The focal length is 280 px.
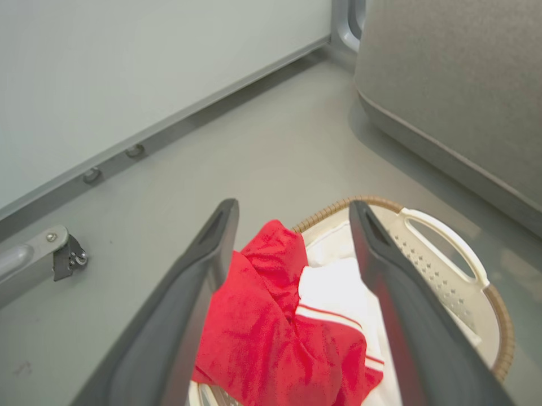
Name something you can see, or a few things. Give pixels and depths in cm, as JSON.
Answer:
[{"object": "clothing", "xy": [263, 332], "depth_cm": 27.6}, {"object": "basket", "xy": [449, 265], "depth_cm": 29.2}]

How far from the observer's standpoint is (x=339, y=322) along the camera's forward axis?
302 millimetres

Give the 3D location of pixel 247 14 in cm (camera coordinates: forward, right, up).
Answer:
(52.0, -4.7, 37.1)

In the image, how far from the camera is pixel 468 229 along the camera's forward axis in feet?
1.479

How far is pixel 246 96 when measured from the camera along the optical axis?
0.699 meters

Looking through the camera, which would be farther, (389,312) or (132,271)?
(132,271)

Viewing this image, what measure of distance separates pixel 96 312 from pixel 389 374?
1.477 feet

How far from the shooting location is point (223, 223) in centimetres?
9.3

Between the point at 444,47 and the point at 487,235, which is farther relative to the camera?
the point at 487,235

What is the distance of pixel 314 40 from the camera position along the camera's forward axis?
66.2 centimetres

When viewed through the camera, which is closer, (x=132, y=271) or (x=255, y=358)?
(x=255, y=358)

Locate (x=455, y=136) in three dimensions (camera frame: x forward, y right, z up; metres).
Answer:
(0.377, 0.270, 0.097)

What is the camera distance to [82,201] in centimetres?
58.2

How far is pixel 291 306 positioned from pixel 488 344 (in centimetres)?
20.8

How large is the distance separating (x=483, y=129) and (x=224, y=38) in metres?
0.475

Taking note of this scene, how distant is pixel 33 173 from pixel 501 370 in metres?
0.706

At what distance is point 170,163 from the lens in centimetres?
60.8

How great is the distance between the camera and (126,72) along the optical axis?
1.525 ft
